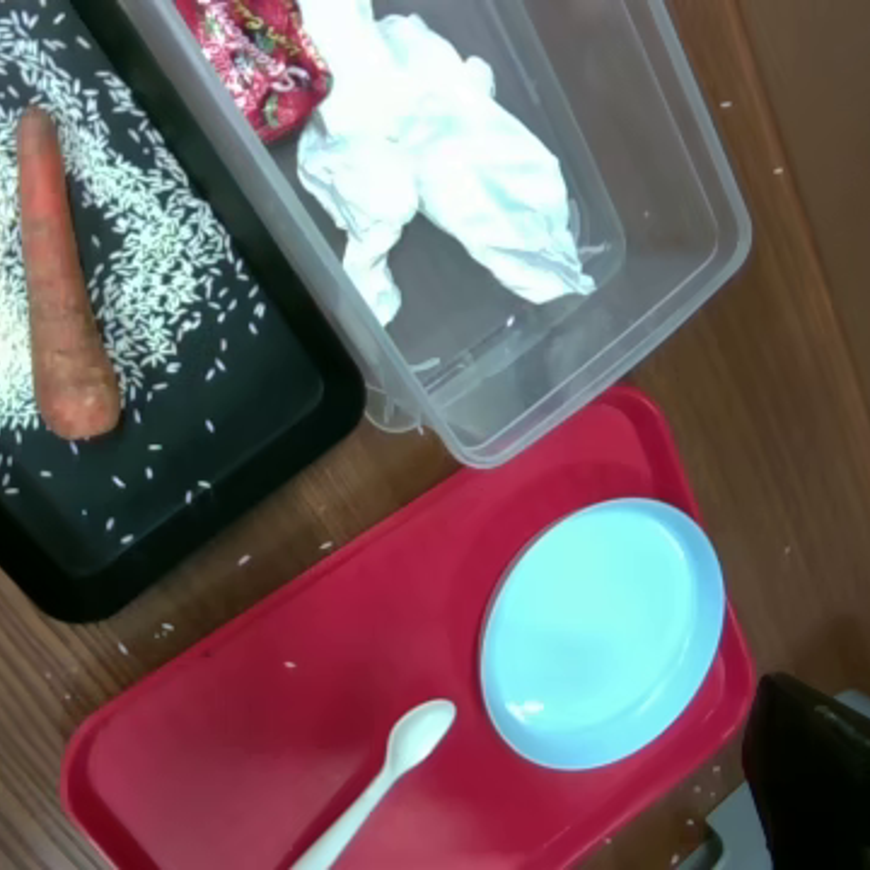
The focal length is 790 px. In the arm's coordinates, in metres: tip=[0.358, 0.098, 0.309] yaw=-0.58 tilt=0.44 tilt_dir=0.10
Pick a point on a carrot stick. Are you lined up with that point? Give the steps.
Carrot stick: at (76, 395)
Going straight down, the gripper lands at: (150, 390)
Gap right in the image ≈ -0.035 m
Gap up in the image ≈ 0.004 m
Image right, in the arm's axes = (cos(yaw), sin(yaw)) = (cos(-0.58), sin(-0.58)) = (0.836, -0.548)
Image up, in the arm's axes = (-sin(yaw), cos(yaw)) = (0.548, 0.836)
Move = gap right × image right + gap up × image up = -0.035 × (0.836, -0.548) + 0.004 × (0.548, 0.836) = (-0.027, 0.023) m
Target = tip + move = (0.358, 0.098) + (-0.027, 0.023) = (0.331, 0.121) m
Length of the move = √((-0.027)² + 0.023²) = 0.035 m
Lined up (within 0.02 m)? 0.035 ≥ 0.02, so no
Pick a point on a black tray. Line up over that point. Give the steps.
Black tray: at (286, 407)
Going straight down, the gripper lands at: (150, 390)
Gap right in the image ≈ 0.068 m
Gap up in the image ≈ -0.011 m
Image right, in the arm's axes = (cos(yaw), sin(yaw)) = (cos(-0.58), sin(-0.58)) = (0.836, -0.548)
Image up, in the arm's axes = (-sin(yaw), cos(yaw)) = (0.548, 0.836)
Move = gap right × image right + gap up × image up = 0.068 × (0.836, -0.548) + (-0.011) × (0.548, 0.836) = (0.051, -0.046) m
Target = tip + move = (0.358, 0.098) + (0.051, -0.046) = (0.409, 0.052) m
Length of the move = √(0.051² + (-0.046)²) = 0.069 m
Lined up to begin with (within 0.02 m)? 0.069 ≥ 0.02, so no
